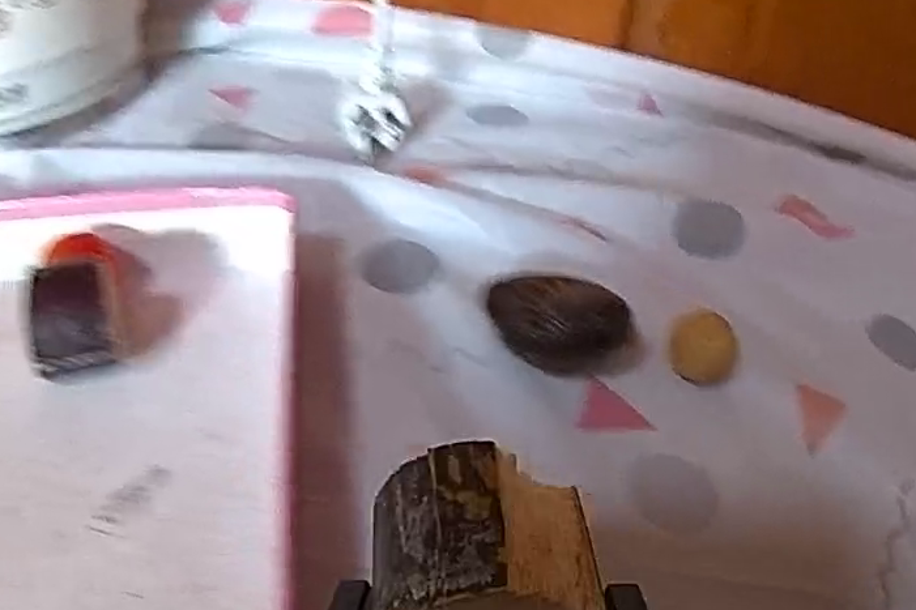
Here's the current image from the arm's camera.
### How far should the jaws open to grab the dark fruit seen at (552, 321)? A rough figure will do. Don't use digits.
forty-four millimetres

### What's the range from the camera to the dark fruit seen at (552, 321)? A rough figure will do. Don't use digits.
two hundred forty-seven millimetres

